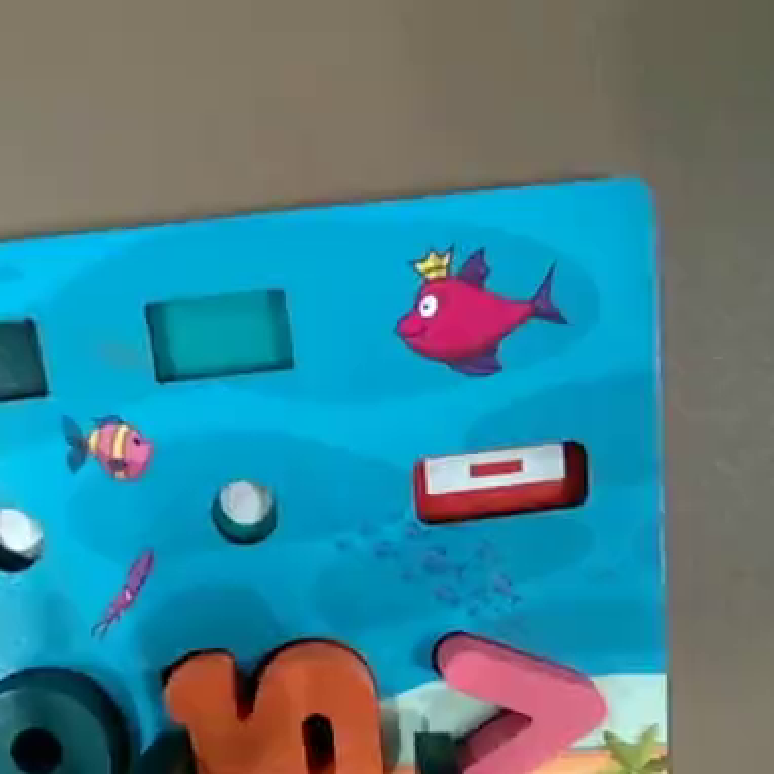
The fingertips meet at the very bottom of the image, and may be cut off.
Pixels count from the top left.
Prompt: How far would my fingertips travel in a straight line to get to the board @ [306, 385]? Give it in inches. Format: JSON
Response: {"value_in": 2.9}

